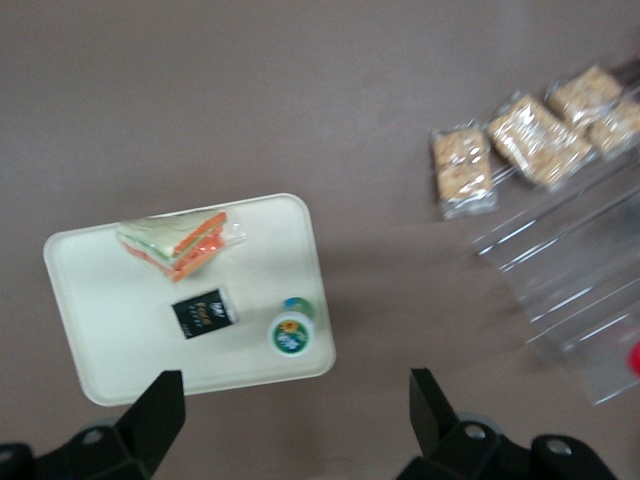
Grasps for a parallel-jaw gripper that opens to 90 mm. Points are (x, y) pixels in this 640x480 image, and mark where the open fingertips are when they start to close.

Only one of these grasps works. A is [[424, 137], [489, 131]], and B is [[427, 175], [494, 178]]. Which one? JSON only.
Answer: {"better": "B", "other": "slips"}

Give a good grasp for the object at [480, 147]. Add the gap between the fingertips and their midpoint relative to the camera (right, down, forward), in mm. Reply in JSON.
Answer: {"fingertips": [[426, 173], [492, 168]], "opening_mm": 84, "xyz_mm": [174, -90, 495]}

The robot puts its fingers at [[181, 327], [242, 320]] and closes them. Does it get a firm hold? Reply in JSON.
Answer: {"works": true}

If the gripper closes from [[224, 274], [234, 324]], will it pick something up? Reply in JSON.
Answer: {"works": false, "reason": "blocked"}

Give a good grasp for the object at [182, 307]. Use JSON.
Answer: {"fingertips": [[197, 286], [217, 334]]}

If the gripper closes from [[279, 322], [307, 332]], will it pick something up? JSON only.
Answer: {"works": false, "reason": "too_narrow"}

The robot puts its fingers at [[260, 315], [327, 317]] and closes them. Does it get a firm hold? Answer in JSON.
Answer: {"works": true}

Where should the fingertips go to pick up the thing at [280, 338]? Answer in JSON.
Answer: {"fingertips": [[265, 318], [321, 335]]}

